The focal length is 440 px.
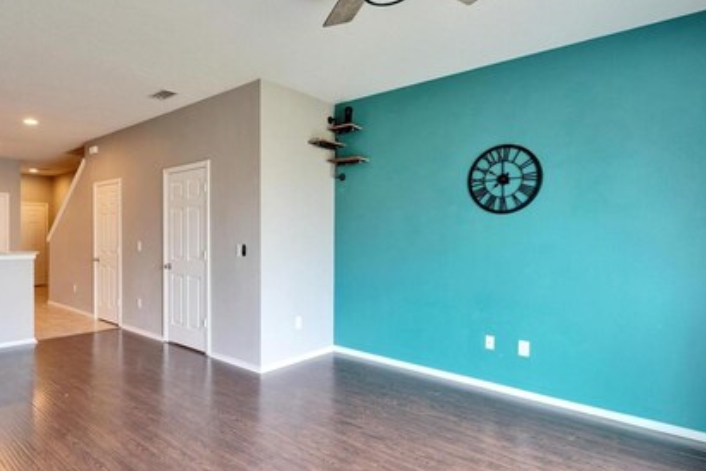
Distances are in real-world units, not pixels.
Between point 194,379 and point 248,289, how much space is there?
96 cm

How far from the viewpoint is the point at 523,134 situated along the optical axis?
12.8ft

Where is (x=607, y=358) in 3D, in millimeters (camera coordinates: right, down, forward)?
(1828, 907, 3574)

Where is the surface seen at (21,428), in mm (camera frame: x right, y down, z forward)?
(-2269, 1321, 2714)

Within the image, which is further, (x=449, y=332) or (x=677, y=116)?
(x=449, y=332)

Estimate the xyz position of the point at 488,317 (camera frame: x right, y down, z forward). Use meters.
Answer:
(1.13, 0.71, 4.06)

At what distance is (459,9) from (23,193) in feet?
34.2

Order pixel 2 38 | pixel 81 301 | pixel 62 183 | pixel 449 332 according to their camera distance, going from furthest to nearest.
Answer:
pixel 62 183, pixel 81 301, pixel 449 332, pixel 2 38

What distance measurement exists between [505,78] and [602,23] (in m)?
0.77

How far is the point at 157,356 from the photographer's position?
14.8 ft

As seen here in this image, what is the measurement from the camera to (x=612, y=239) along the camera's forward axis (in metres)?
3.57

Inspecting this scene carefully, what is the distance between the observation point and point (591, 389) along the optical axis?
11.9ft

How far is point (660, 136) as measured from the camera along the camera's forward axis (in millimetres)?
3427

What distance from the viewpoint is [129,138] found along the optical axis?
5576 mm

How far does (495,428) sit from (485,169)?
6.91 feet

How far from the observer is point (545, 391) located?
3798 mm

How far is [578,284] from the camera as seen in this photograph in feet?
12.1

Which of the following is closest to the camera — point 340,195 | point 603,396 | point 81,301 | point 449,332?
point 603,396

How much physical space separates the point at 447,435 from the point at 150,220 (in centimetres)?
415

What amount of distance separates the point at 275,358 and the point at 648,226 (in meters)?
3.22

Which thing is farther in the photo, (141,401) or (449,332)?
(449,332)

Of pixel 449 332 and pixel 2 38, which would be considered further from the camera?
pixel 449 332

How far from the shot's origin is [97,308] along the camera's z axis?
246 inches
